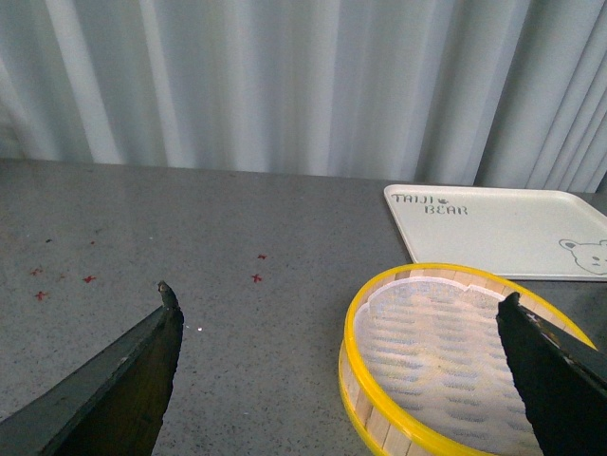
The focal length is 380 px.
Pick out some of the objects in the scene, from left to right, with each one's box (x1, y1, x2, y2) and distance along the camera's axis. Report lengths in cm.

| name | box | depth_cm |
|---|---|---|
| gray curtain | [0, 0, 607, 192] | 68.7 |
| yellow rimmed round basket | [339, 263, 595, 456] | 35.0 |
| white rectangular tray | [384, 185, 607, 281] | 61.8 |

